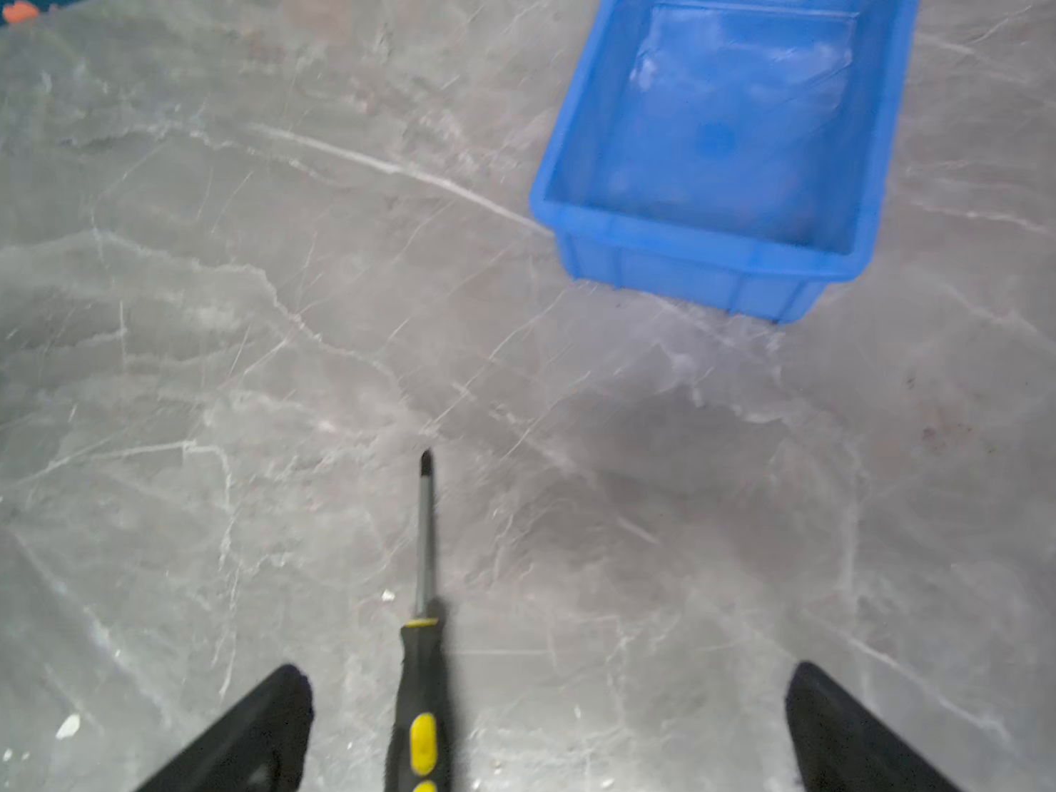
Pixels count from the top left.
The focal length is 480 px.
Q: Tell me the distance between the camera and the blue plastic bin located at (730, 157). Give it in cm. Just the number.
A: 24.8
